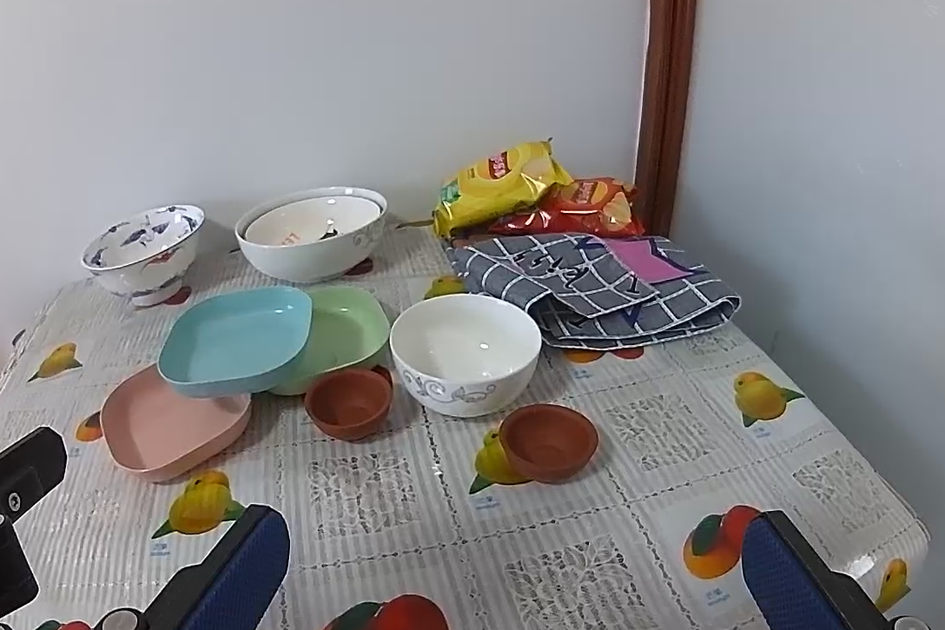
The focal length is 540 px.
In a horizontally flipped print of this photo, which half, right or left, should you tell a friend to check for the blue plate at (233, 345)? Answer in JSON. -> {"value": "right"}
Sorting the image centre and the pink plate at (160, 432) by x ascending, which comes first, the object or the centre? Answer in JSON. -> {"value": "the object"}
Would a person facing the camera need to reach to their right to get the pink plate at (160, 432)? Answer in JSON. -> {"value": "yes"}
